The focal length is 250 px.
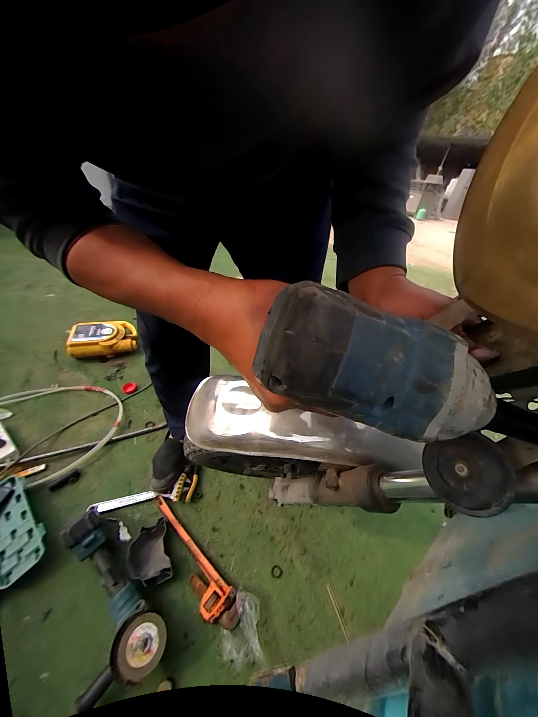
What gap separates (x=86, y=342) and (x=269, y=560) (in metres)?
1.22

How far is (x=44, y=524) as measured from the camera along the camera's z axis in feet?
2.17

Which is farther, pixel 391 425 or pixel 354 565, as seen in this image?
pixel 354 565

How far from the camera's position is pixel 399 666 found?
0.21m

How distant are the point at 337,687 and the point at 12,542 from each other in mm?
843

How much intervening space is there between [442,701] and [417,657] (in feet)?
0.09

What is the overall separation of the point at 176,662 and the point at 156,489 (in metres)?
0.37

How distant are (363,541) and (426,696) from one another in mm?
688

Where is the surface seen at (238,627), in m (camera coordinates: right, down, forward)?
(-0.070, 0.623, 0.578)

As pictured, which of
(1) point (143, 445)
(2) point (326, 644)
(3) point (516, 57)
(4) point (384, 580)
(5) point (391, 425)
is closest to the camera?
(5) point (391, 425)

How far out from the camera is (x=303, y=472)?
0.53 metres

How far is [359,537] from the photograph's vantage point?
750mm

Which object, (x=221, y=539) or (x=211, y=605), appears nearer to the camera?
(x=211, y=605)

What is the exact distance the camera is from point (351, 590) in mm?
656

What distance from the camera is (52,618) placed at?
0.59 metres

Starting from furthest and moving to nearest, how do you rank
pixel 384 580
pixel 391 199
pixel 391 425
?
pixel 384 580 > pixel 391 199 > pixel 391 425

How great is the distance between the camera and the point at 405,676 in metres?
0.21

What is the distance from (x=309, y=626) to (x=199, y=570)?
11.83 inches

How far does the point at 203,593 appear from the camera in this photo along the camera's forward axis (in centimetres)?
61.8

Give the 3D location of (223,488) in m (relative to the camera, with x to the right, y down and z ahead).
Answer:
(-0.151, 0.427, 0.820)

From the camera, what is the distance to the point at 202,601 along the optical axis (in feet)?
1.97

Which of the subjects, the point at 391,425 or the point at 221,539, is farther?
the point at 221,539

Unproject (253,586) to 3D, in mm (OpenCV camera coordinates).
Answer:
(-40, 586, 641)
